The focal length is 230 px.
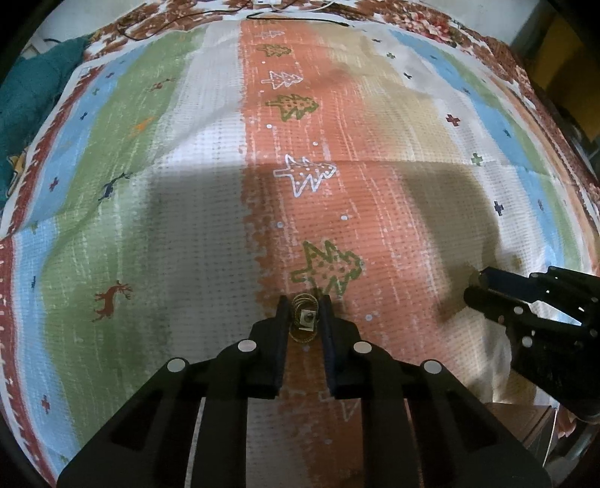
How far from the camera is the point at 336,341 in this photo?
0.08m

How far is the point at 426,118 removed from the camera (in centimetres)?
19.2

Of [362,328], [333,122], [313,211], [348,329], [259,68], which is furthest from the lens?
[259,68]

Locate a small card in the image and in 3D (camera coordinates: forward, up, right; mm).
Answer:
[304, 317], at (119, -37, 0)

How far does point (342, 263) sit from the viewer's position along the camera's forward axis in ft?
0.44

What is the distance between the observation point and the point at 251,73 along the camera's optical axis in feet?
0.62

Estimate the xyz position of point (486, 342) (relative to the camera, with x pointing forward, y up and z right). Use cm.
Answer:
(12.5, -7.3, 14.1)

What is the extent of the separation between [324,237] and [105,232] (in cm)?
15.2

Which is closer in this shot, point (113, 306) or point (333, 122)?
point (113, 306)

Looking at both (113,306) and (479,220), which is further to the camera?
(479,220)

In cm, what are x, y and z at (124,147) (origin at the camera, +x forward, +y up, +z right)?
(14.5, 9.0, -16.0)

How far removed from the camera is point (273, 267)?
0.13 metres

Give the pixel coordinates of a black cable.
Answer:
(300, 18)

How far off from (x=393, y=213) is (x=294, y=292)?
0.09 m

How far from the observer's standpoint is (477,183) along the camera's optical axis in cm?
17.3

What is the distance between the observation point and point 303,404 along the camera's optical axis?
0.10 meters

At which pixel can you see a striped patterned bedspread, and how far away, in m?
(188, 188), 0.136 m

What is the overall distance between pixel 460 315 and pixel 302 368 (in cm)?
11.4

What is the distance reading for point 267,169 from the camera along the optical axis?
14.8 cm

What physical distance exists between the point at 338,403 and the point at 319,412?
11 mm
